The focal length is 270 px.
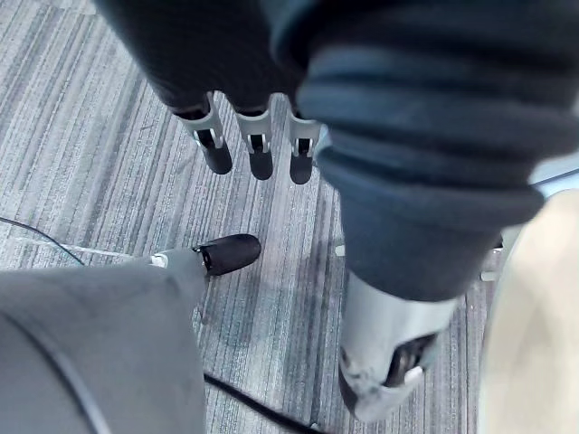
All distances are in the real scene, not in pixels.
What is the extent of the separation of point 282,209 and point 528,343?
47.3cm

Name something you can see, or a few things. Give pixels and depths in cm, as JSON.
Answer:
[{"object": "floor", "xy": [109, 162], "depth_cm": 54.3}]

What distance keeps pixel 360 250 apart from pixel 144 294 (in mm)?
161

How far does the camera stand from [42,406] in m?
0.096

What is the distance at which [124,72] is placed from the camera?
0.571m

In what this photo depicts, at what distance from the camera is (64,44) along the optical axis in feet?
1.819

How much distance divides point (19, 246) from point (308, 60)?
661 mm

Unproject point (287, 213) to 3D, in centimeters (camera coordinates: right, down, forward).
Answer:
(-1.9, -2.6, 61.0)

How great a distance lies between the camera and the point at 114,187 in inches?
21.19

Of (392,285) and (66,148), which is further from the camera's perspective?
(66,148)

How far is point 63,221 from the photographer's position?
0.510 m

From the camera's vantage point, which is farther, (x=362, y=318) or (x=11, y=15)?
(x=11, y=15)

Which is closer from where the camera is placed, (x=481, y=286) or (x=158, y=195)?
(x=158, y=195)

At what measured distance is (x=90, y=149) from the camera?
54.0cm

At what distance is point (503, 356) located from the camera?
0.202 m

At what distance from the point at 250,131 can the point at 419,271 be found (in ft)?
0.281

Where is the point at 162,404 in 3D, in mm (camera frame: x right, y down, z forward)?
(-67, 91, 139)

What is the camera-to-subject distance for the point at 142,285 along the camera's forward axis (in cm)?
18.4
